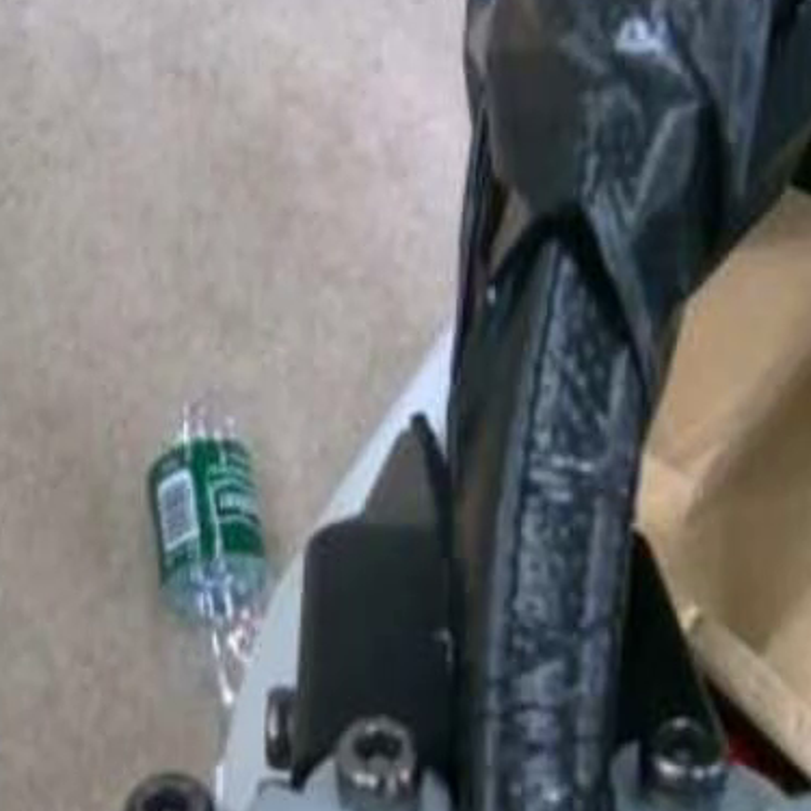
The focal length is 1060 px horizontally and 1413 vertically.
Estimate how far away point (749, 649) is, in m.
0.142
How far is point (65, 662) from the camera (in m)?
0.564
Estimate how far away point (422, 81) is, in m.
0.904
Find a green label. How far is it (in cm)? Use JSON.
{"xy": [204, 487], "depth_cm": 57.3}
